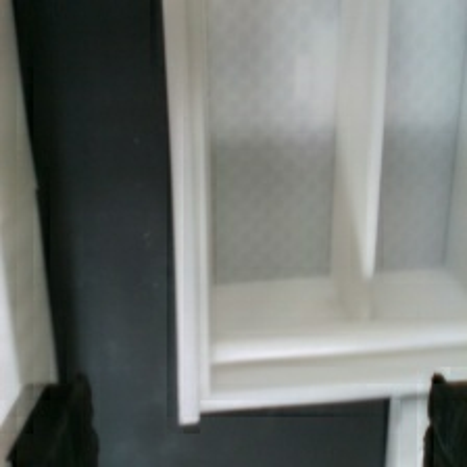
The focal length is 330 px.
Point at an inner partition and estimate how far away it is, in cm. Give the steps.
Position in the image: (355, 146)
Endpoints: (337, 157), (381, 160)
Size in pixels = √((381 − 337)² + (160 − 157)²) = 44 px
Real size ≈ 2.2 cm
Depth = focal length × real size ÷ size in pixels = 330 × 2.2 ÷ 44 = 16.5 cm
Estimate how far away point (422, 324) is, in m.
0.13
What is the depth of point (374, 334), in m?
0.13
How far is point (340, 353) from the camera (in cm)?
12.5
